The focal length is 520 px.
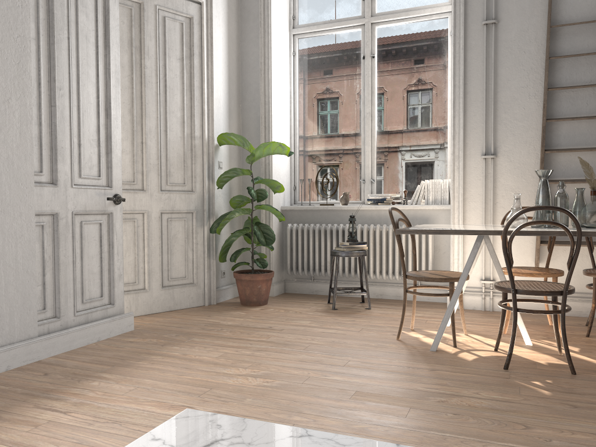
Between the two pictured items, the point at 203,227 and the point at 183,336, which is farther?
the point at 203,227

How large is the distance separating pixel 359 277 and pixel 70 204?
106 inches

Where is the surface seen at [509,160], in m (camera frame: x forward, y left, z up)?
(4.47, -1.83, 0.58)

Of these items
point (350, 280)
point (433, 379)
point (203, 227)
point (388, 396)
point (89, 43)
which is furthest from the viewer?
point (350, 280)

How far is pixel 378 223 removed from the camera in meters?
5.21

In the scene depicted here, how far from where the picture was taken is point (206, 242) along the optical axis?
15.9 ft

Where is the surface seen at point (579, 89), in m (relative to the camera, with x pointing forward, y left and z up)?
(4.25, -2.32, 1.14)

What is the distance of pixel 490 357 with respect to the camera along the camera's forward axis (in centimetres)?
313

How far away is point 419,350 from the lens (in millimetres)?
3307

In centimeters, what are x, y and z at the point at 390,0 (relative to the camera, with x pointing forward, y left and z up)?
(533, -95, 234)

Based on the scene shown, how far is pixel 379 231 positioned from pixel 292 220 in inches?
40.0

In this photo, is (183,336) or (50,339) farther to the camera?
(183,336)

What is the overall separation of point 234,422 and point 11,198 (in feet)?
7.79

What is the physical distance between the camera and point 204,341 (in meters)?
3.54

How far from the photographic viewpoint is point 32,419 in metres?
2.24

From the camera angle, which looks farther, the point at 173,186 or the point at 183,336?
the point at 173,186

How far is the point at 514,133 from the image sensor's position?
175 inches

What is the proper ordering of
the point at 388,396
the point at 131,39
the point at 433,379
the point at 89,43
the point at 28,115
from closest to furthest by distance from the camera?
the point at 388,396 → the point at 433,379 → the point at 28,115 → the point at 89,43 → the point at 131,39

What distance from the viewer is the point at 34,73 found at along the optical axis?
315cm

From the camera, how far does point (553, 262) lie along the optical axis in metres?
4.37

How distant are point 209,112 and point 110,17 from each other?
4.35 feet

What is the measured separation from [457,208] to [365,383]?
2458 mm

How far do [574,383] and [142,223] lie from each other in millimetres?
3386
